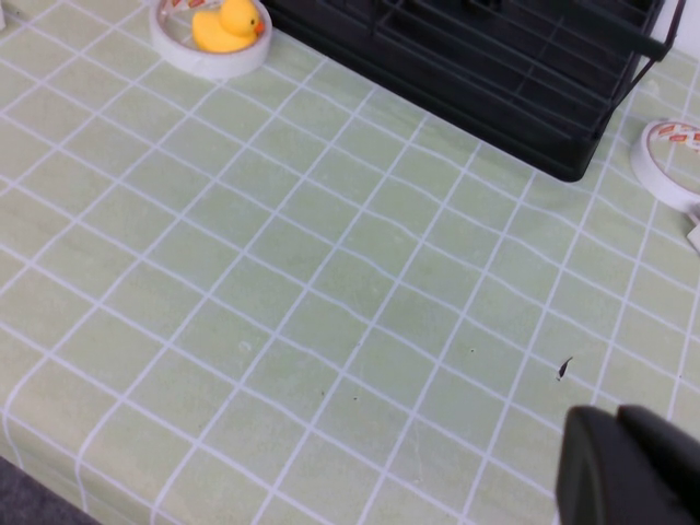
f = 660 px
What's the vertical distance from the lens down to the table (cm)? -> 35.6
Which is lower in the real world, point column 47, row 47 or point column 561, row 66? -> point column 47, row 47
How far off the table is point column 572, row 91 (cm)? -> 2.8
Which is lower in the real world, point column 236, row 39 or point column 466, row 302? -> point column 466, row 302
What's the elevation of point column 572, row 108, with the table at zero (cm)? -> 2.8
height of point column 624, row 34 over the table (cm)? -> 12.4
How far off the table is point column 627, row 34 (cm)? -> 12.5
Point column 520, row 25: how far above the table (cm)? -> 2.7
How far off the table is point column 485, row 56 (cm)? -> 2.7
